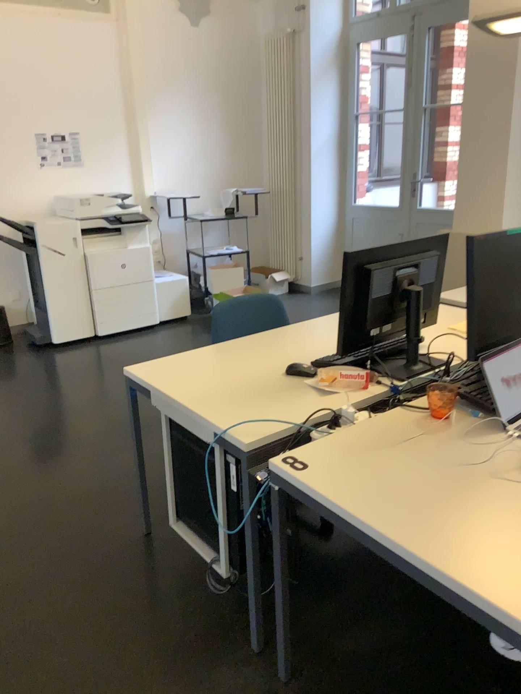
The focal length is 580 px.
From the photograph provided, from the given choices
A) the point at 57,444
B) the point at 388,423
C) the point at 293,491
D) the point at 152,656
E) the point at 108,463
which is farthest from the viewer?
the point at 57,444

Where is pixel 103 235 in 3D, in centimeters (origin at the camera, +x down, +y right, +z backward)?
(-87, -131, -484)

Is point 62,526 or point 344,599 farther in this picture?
point 62,526

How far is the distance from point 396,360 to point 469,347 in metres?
0.42

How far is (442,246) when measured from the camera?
2.12 meters

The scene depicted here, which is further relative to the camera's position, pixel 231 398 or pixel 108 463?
pixel 108 463

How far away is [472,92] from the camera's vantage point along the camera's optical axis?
331 cm

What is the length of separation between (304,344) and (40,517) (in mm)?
1365

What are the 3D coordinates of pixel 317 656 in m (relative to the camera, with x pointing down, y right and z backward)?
(0.98, 0.18, -1.78)

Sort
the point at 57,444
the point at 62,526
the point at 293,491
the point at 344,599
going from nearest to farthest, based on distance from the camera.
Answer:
the point at 293,491, the point at 344,599, the point at 62,526, the point at 57,444

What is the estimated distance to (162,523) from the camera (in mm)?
2303

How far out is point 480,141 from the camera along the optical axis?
340 centimetres

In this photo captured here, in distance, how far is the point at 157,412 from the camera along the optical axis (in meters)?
1.98

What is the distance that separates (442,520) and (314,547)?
3.69ft

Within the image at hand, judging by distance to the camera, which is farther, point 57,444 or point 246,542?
point 57,444

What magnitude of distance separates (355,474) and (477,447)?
35 centimetres

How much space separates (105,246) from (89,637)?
139 inches

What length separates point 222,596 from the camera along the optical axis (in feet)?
6.64

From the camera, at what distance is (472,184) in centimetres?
351

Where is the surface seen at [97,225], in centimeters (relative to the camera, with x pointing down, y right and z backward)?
(-96, -135, -483)

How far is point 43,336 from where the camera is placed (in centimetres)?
472

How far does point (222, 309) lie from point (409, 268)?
92cm

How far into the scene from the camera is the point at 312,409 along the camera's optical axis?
69.8 inches
